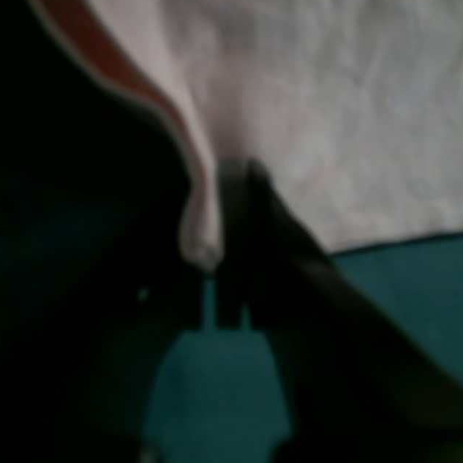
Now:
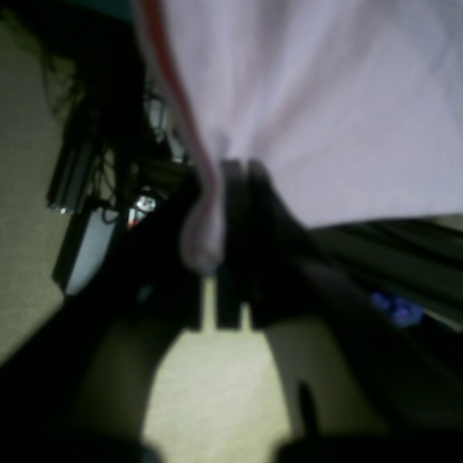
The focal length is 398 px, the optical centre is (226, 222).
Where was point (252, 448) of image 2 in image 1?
out of view
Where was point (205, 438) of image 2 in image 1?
out of view
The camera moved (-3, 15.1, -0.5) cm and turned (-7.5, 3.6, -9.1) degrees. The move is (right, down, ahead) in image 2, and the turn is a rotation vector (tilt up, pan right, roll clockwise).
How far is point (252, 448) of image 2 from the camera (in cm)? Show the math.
Match in image 1: out of view, so can't triangulate
Depth by eye ≈ 142.9 cm
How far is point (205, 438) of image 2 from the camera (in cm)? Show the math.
Match in image 1: out of view, so can't triangulate
Depth by eye ≈ 130.0 cm
